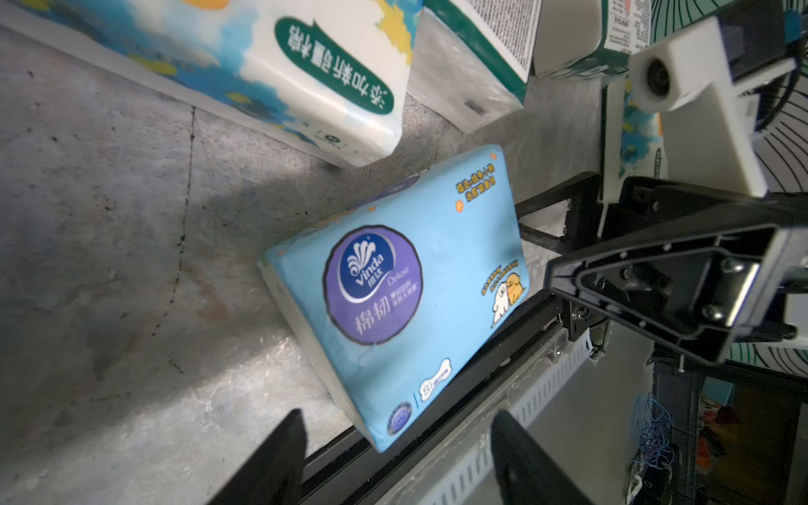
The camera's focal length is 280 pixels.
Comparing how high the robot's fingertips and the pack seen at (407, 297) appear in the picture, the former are lower.
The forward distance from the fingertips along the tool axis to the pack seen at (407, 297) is 4.5 centimeters.
